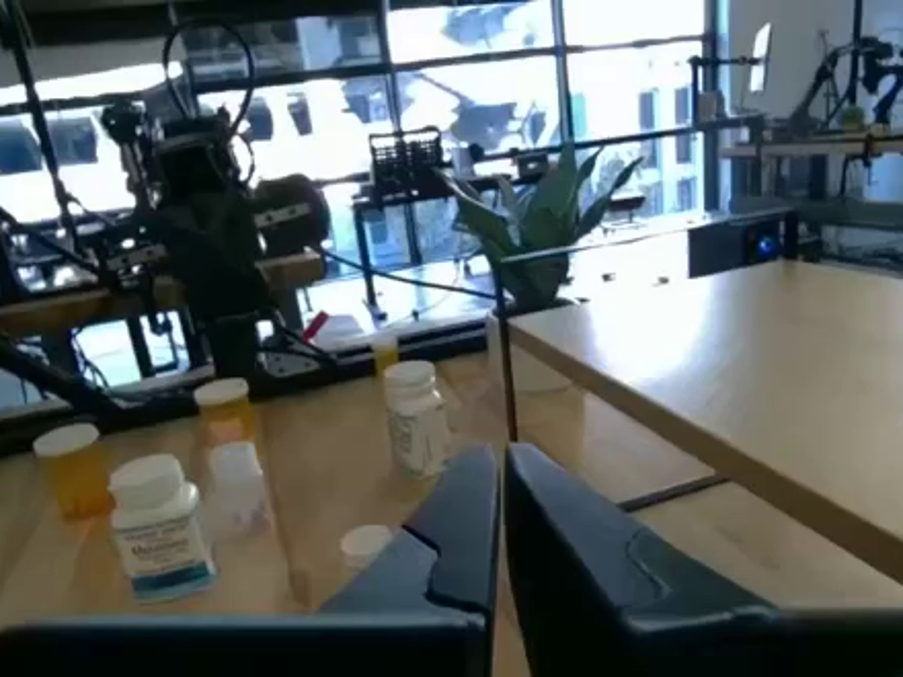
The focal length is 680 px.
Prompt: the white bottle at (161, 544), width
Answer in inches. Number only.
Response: 1.9

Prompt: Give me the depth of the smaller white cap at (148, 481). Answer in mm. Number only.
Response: 398

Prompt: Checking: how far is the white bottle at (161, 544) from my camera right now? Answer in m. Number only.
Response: 0.402

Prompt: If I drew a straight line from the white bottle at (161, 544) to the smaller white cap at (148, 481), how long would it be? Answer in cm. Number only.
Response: 3.9

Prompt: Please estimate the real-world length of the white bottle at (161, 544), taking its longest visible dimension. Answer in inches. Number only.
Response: 3.5

